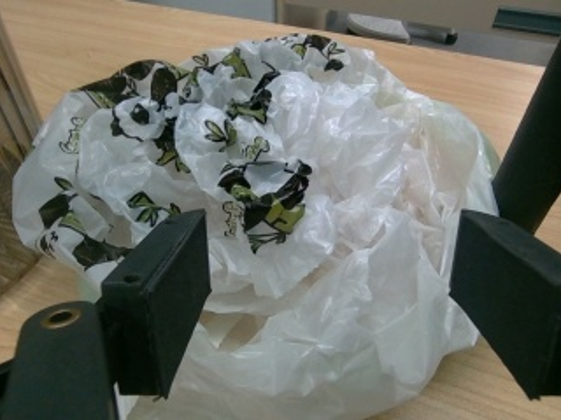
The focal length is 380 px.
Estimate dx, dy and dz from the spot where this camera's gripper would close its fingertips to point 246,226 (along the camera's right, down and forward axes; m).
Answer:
(-0.028, 0.000, 0.046)

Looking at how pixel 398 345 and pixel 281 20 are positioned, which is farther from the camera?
pixel 281 20

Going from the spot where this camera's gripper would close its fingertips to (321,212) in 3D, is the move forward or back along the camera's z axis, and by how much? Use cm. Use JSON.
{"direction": "forward", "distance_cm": 5.8}

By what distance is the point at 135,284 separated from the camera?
0.067m

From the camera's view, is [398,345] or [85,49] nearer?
[398,345]

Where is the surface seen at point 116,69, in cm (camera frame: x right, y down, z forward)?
(-16.8, -14.5, 39.8)

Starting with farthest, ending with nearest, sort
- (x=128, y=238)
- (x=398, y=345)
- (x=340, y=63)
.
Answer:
(x=340, y=63) > (x=128, y=238) > (x=398, y=345)

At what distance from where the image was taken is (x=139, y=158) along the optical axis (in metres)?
0.180

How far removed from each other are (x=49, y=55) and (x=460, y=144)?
43.0 cm

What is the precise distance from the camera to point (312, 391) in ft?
0.476

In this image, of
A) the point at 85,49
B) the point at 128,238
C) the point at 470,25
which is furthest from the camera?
the point at 470,25

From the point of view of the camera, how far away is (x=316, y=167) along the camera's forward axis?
0.183 m

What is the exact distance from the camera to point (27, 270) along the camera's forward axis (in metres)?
0.213

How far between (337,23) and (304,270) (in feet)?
7.227

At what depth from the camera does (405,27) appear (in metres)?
2.012

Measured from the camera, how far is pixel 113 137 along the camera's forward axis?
7.22 inches

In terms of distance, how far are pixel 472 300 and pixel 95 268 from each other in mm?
148

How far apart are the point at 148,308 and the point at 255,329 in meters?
0.129

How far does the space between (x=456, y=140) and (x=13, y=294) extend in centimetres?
26.0

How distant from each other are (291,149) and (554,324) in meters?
0.129

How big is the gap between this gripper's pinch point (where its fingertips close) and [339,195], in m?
0.081

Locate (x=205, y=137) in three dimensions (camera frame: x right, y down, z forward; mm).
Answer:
(-31, -31, 163)

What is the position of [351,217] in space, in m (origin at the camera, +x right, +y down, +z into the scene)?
(0.034, 0.004, 0.181)

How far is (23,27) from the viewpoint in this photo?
19.11 inches

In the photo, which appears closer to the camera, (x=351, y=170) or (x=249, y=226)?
(x=249, y=226)

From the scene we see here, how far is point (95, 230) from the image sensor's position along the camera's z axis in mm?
176

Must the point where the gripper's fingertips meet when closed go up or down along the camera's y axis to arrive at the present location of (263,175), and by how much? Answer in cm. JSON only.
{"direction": "up", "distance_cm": 2.0}
